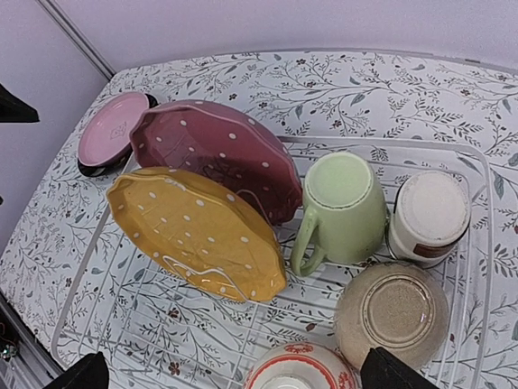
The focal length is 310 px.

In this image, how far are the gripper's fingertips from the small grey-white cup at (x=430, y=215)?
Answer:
19.8 cm.
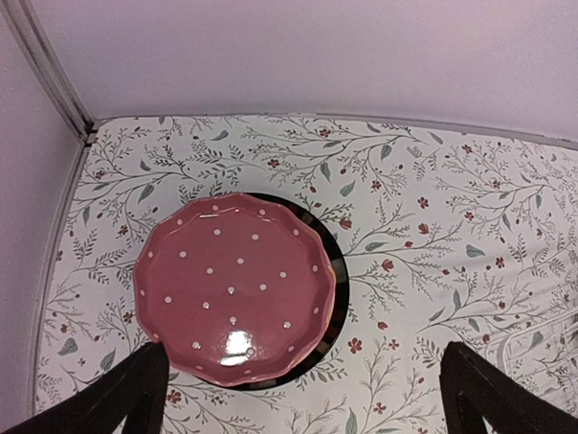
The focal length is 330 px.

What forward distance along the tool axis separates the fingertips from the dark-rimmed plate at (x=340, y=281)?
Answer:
20.8 cm.
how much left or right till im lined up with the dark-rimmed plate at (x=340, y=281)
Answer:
Right by 3.9 cm.
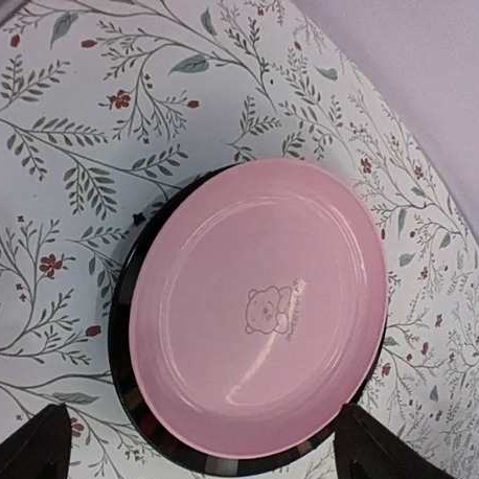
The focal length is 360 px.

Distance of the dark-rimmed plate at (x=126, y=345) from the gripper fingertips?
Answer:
10.3 cm.
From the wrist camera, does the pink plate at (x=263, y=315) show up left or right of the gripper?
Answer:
Right.
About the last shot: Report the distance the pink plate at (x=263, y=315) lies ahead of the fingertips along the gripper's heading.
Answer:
13.6 cm.
